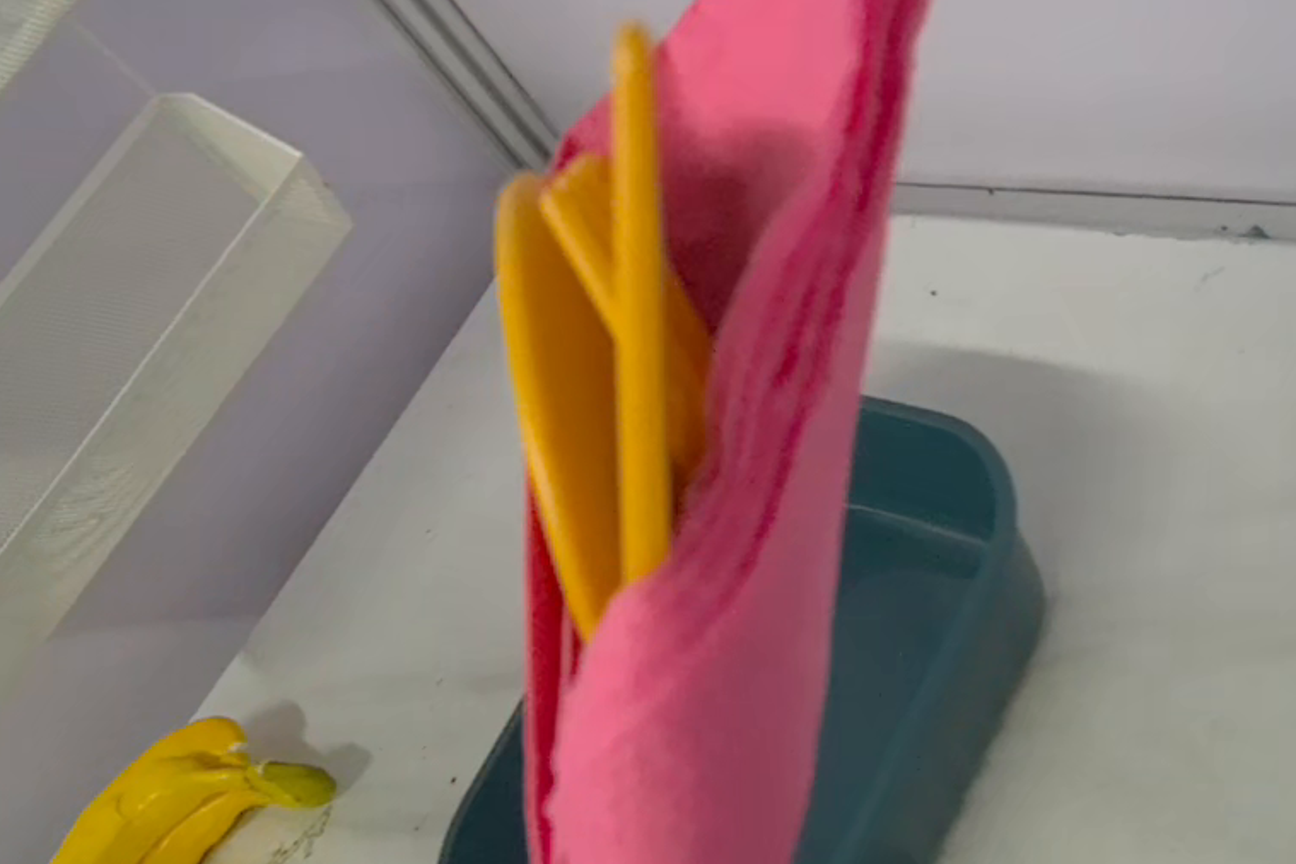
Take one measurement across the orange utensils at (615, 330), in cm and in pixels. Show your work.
Real size ≈ 1.3 cm
Edges: (509, 351), (697, 315)
Size in the image = √((697 − 509)² + (351 − 315)²) = 191 px
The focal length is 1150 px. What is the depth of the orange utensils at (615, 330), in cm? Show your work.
Depth = focal length × real size ÷ size in the image = 1150 × 1.3 ÷ 191 = 7.8 cm
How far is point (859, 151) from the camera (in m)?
0.077
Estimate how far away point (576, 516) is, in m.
0.076
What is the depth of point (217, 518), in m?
0.762
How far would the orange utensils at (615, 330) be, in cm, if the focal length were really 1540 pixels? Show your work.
Depth = focal length × real size ÷ size in the image = 1540 × 1.3 ÷ 191 = 10.5 cm
